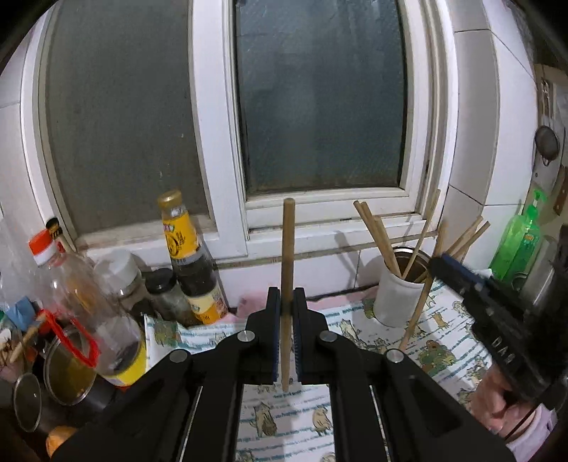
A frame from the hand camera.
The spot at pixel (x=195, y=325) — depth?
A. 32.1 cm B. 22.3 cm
A
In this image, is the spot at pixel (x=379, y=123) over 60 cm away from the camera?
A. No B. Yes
A
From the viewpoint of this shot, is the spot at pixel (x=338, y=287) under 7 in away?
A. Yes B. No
B
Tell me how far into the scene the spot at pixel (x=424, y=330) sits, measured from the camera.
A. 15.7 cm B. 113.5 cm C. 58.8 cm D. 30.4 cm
D
